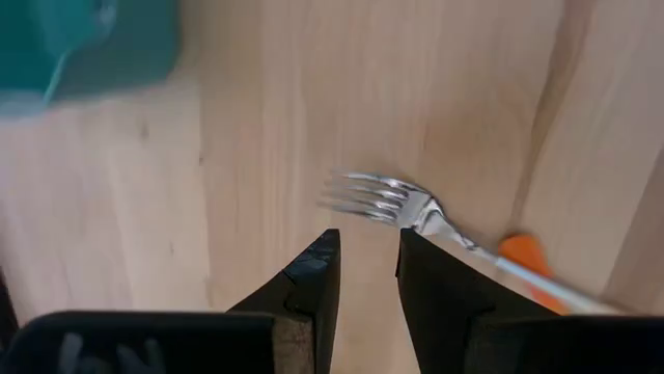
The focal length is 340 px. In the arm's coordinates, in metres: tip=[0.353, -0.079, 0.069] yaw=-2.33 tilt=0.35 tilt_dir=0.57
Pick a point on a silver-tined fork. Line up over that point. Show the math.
Silver-tined fork: at (375, 196)
Where the gripper would land: (400, 191)
Gap right in the image ≈ -0.014 m
Gap up in the image ≈ -0.005 m
Image right, in the arm's axes = (cos(yaw), sin(yaw)) = (cos(-2.33), sin(-2.33)) = (-0.688, -0.725)
Image up, in the arm's axes = (-sin(yaw), cos(yaw)) = (0.725, -0.688)
Move = gap right × image right + gap up × image up = -0.014 × (-0.688, -0.725) + (-0.005) × (0.725, -0.688) = (0.006, 0.014) m
New position = tip + move = (0.353, -0.079) + (0.006, 0.014) = (0.359, -0.065) m
Distance to move = √(0.006² + 0.014²) = 0.015 m
Already lined up (within 0.02 m)? 0.015 < 0.02, so yes
